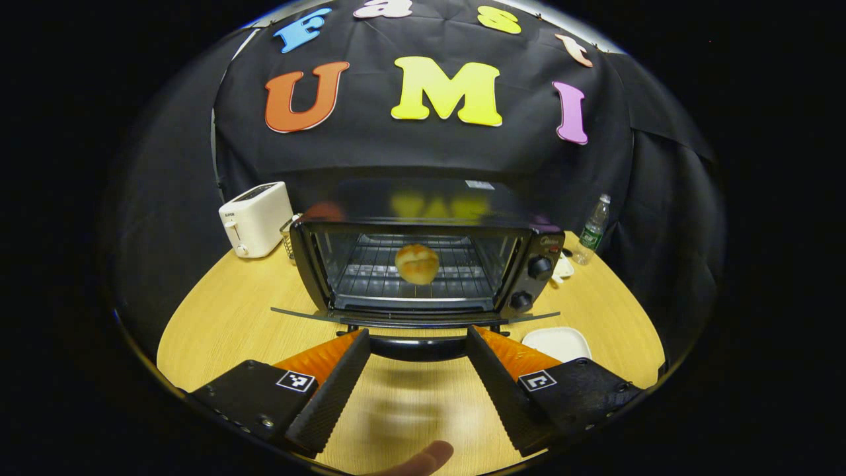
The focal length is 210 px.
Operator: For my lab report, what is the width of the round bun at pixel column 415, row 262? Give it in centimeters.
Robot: 6.4 centimeters
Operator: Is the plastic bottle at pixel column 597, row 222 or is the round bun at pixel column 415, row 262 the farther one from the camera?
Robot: The plastic bottle
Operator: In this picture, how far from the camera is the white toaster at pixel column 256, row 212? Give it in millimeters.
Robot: 355 millimeters
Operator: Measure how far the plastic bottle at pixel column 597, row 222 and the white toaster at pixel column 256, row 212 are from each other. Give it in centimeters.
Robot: 77.4 centimeters
